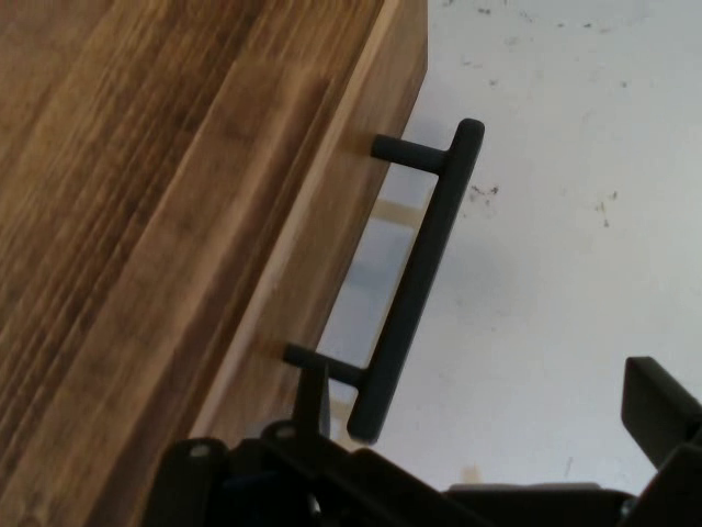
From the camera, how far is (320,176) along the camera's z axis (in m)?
0.30

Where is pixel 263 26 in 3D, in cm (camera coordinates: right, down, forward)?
(-4.2, -11.2, 31.7)

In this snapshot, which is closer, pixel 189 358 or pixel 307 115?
pixel 189 358

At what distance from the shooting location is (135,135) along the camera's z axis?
0.984 feet

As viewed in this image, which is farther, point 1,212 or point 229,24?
point 229,24

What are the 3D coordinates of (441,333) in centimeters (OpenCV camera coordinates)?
(5.3, 4.1, 39.0)

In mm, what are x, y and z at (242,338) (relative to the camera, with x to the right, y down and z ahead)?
(-44, 31, 267)

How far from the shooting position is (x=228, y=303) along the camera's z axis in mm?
266

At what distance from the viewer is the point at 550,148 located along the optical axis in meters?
0.43

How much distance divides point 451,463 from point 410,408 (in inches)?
1.43

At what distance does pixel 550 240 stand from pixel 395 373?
0.485 ft

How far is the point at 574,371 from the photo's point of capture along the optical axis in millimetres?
370

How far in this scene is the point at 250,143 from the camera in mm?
290

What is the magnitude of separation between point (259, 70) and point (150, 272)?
0.11 meters

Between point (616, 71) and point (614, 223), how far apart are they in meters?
0.12

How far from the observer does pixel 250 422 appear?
302mm

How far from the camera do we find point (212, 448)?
123mm

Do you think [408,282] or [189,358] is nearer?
[189,358]

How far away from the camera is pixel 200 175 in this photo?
286 millimetres

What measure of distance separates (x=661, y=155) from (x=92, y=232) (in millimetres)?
340

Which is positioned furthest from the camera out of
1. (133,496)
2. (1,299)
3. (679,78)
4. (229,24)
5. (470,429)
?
(679,78)

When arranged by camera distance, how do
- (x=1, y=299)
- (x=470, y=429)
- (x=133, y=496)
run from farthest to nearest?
1. (x=470, y=429)
2. (x=1, y=299)
3. (x=133, y=496)
